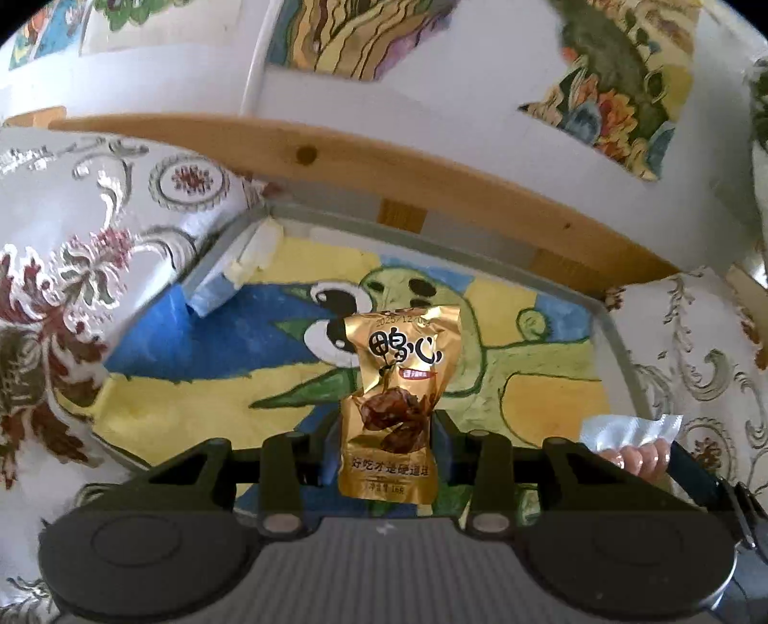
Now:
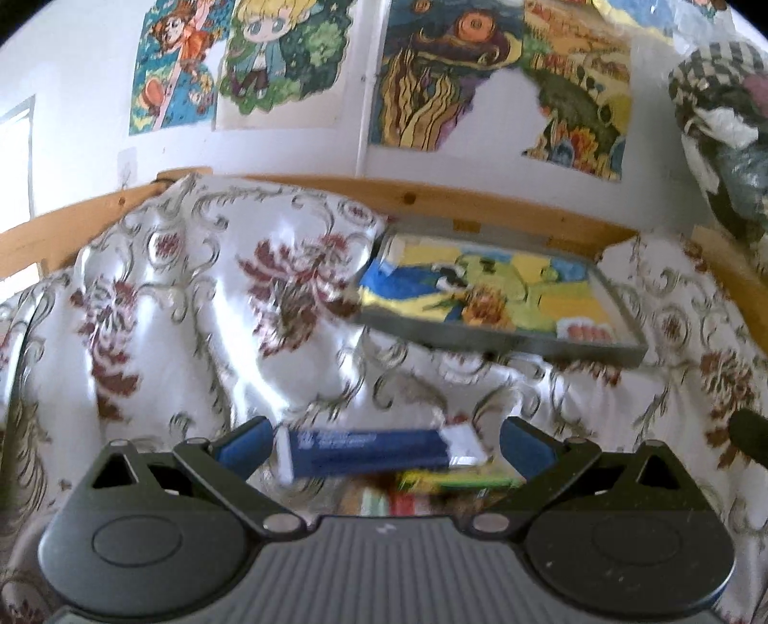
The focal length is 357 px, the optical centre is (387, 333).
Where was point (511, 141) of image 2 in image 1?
[505, 87]
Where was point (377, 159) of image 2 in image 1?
[276, 89]
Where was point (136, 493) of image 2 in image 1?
on the gripper
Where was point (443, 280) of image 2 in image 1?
[321, 327]
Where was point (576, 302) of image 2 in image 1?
[570, 392]
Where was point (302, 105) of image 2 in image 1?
[185, 11]
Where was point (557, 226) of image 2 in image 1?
[556, 235]
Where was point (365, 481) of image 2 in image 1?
out of view
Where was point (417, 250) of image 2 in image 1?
[297, 252]
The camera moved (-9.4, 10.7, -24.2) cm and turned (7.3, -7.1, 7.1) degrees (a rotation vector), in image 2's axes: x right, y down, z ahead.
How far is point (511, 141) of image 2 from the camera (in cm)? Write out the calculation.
Match in image 1: (505, 87)
Lens distortion: too large to triangulate
Estimated depth ≈ 58.1 cm
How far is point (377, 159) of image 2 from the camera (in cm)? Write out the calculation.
Match in image 1: (276, 89)
Lens distortion: too large to triangulate
Estimated depth ≈ 60.6 cm
